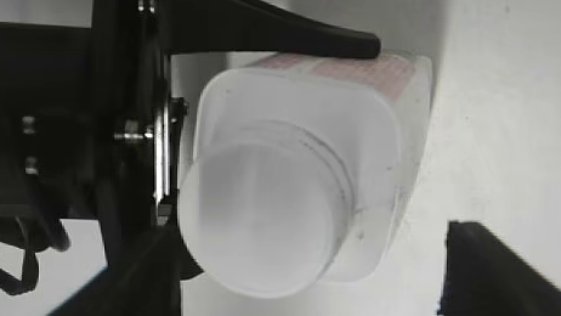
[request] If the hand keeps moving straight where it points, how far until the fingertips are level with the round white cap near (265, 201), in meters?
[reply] 0.014 meters
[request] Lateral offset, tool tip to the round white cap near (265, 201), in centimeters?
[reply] Left by 1.0 centimeters
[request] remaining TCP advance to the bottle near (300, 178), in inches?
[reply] 0.5 inches
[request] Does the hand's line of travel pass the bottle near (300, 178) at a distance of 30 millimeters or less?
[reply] Yep
